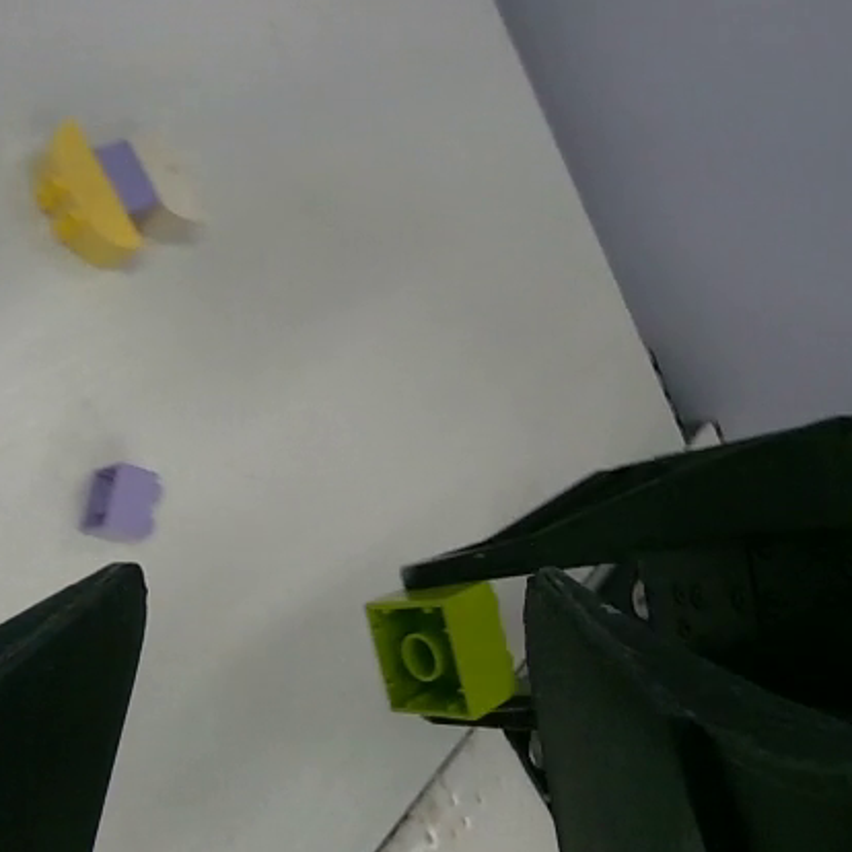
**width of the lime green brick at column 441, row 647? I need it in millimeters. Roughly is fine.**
It measures about 34 millimeters.

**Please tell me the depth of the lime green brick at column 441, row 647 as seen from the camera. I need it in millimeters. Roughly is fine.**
Approximately 205 millimeters.

